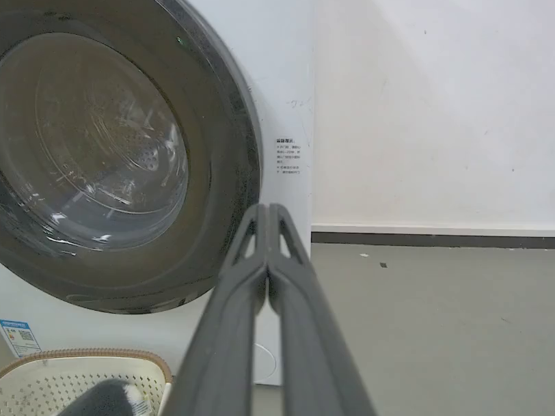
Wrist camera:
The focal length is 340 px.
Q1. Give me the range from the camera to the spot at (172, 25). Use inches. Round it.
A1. 13 in

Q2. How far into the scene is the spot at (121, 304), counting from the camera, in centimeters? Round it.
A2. 52 cm

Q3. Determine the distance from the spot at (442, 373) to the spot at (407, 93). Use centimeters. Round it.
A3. 64 cm

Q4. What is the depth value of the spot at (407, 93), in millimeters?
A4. 855 mm

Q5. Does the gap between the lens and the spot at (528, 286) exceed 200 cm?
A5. No

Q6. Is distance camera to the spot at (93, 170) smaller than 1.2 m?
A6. Yes

